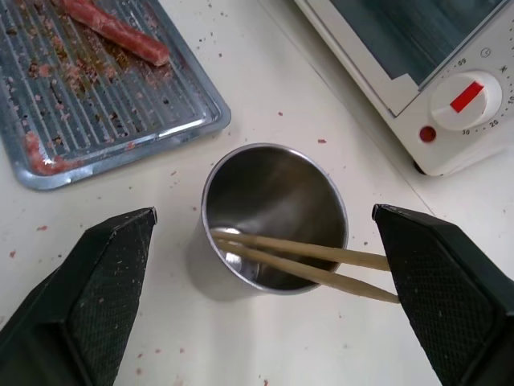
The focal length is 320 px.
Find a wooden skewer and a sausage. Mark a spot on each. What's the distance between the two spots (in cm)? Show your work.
Wooden skewer: at (327, 255), depth ≈ 14.3 cm
Sausage: at (143, 46), depth ≈ 24.7 cm
Difference across the image ≈ 18.6 cm
Depth difference = 24.7 − 14.3 = 10.4 cm
Straight-line distance = √(difference across the image² + depth difference²) = √(18.6² + 10.4²) = 21.3 cm
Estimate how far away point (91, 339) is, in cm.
6.1
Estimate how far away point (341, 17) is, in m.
0.297
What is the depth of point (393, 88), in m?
0.282
